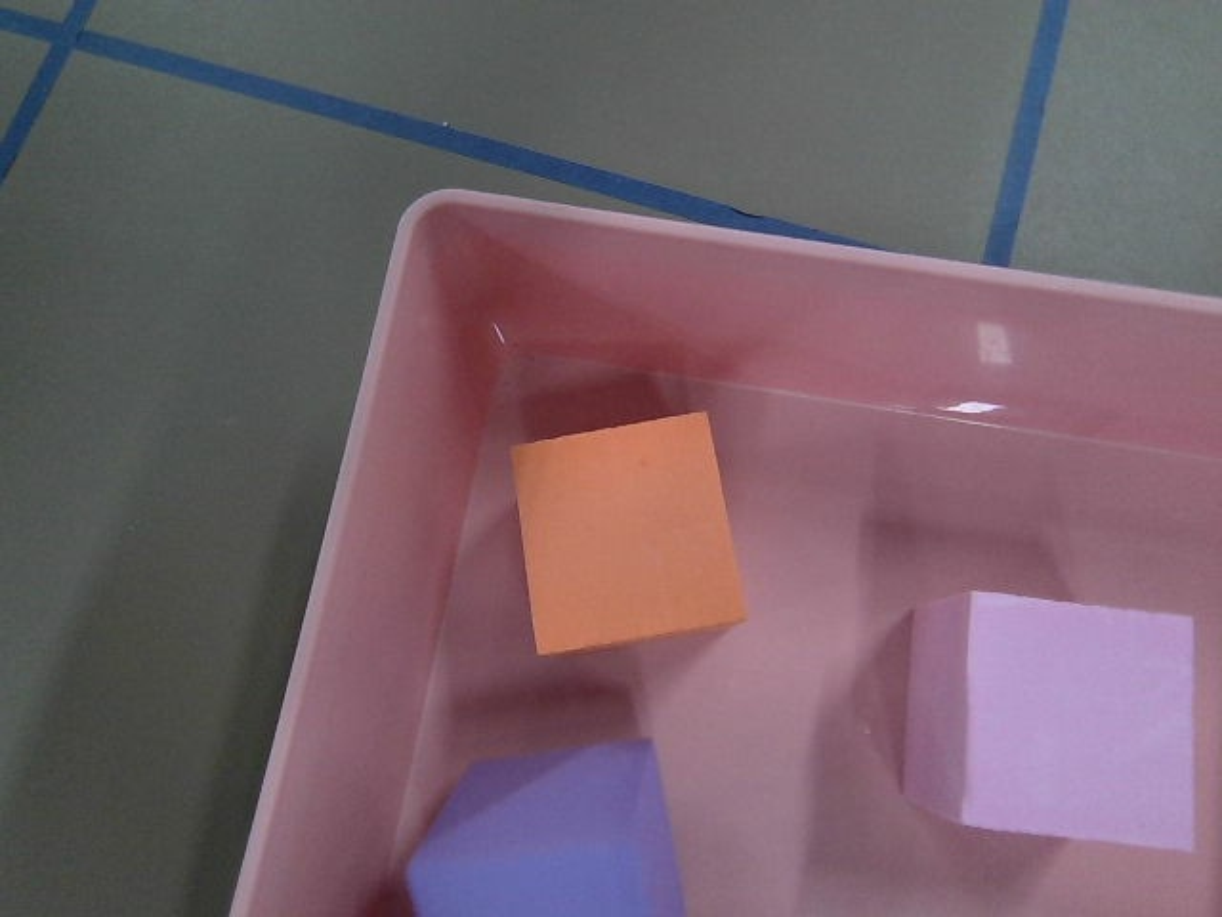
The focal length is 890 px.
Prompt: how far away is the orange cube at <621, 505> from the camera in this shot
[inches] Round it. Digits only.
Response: 10

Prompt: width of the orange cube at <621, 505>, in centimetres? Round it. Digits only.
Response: 6

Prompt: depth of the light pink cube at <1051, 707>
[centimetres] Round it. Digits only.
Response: 25

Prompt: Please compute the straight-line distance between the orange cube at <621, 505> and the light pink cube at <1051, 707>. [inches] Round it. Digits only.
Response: 5

